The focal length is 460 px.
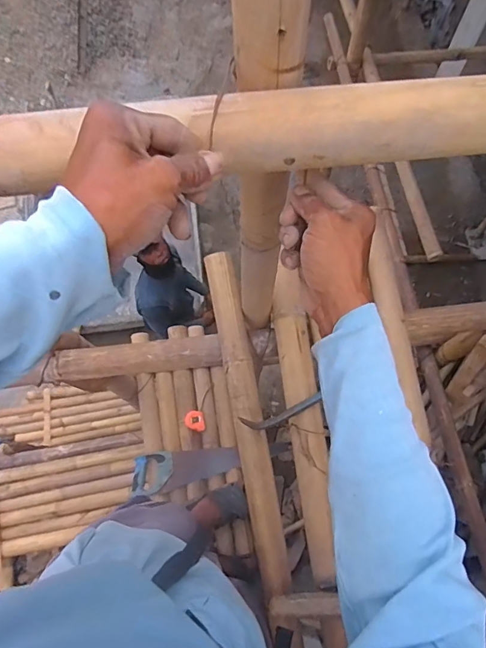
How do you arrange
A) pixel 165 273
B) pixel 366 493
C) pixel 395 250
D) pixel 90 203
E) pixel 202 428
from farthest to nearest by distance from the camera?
pixel 165 273
pixel 395 250
pixel 202 428
pixel 366 493
pixel 90 203

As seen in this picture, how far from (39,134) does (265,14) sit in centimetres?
17.9

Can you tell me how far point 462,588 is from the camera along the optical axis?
0.301m

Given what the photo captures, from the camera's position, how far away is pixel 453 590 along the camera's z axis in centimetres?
29.9

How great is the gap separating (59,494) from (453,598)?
2.230 m

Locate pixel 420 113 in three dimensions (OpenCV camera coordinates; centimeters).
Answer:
(13.2, -15.6, 33.7)

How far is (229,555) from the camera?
54.96 inches

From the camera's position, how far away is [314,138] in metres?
0.349

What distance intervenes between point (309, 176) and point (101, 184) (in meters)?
0.213

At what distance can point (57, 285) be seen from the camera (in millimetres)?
266

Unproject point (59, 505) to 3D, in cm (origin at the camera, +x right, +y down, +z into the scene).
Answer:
(-85.2, 85.0, 217.4)

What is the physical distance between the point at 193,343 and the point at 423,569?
681 millimetres

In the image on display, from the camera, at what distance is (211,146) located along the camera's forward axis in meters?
0.330

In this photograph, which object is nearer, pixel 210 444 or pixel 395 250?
pixel 210 444

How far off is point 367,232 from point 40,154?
0.834ft

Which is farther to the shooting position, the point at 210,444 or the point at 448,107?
the point at 210,444

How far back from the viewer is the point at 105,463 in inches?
87.82

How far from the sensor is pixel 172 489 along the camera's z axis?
4.691ft

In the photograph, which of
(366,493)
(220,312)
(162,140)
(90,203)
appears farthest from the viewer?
(220,312)

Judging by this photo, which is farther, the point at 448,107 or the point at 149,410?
the point at 149,410

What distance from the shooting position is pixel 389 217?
1.742 m

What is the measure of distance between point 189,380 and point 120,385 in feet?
0.754

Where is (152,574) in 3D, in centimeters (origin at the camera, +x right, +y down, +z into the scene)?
(-9.3, 25.9, 47.4)
